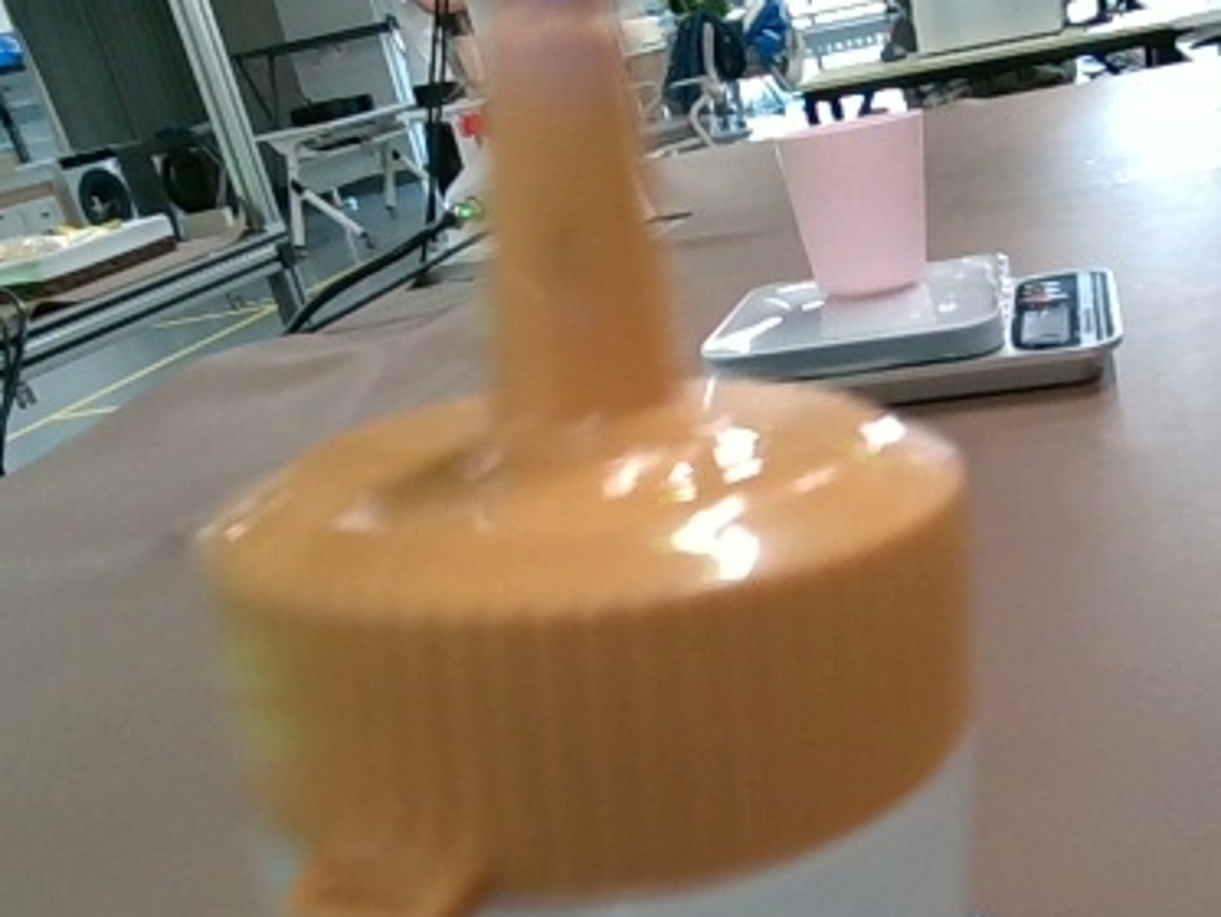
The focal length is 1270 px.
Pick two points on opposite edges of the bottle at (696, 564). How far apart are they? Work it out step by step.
True size ≈ 5.3 cm
Edges: (211, 564), (967, 564)
Size in pixels = 967 - 211 = 756 px
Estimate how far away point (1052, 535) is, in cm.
43.6
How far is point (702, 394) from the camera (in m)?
0.093
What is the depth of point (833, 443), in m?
0.091
